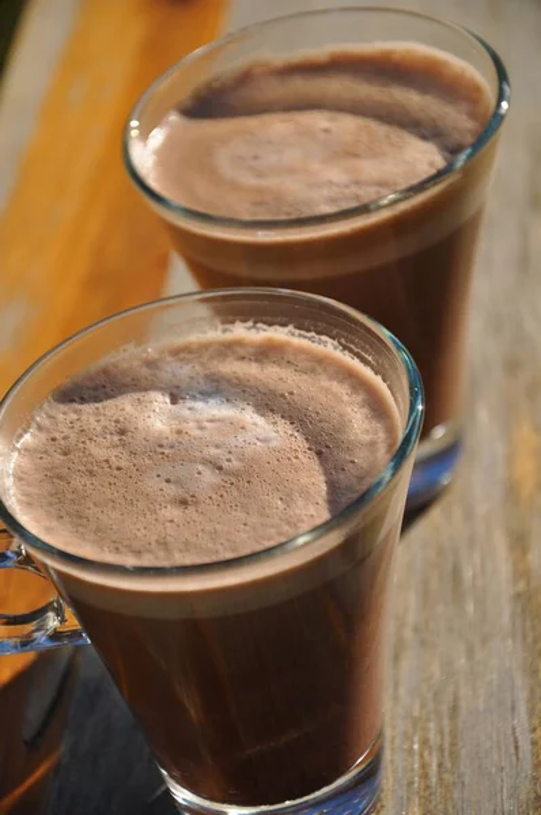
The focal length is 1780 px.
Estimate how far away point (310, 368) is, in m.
0.353
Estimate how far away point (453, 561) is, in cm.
40.3
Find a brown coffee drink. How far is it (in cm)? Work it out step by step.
Position in the image: (201, 508)
Edge pixels: (173, 345), (287, 798)
Size in the image = sqrt((287 - 173)**2 + (798 - 345)**2) = 467 px
True size ~ 8.8 cm
Distance from the camera = focal length * true size / size in the image = 1780 * 8.8 / 467 = 33.5 cm
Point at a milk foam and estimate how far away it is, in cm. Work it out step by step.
Position in the image: (201, 448)
Edge pixels: (14, 486), (394, 410)
Size in the image = sqrt((394 - 14)**2 + (486 - 410)**2) = 388 px
True size ~ 7.4 cm
Distance from the camera = focal length * true size / size in the image = 1780 * 7.4 / 388 = 33.9 cm
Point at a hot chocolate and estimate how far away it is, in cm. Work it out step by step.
Position in the image: (335, 171)
Edge pixels: (185, 98), (470, 269)
Size in the image = sqrt((470 - 185)**2 + (269 - 98)**2) = 332 px
True size ~ 7.7 cm
Distance from the camera = focal length * true size / size in the image = 1780 * 7.7 / 332 = 41.3 cm
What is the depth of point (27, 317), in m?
0.476
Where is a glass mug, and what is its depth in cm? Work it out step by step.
Position in the image: (364, 239)
Edge pixels: (242, 31), (458, 451)
Size in the image = sqrt((458 - 242)**2 + (451 - 31)**2) = 472 px
True size ~ 10.6 cm
Distance from the camera = focal length * true size / size in the image = 1780 * 10.6 / 472 = 40.0 cm
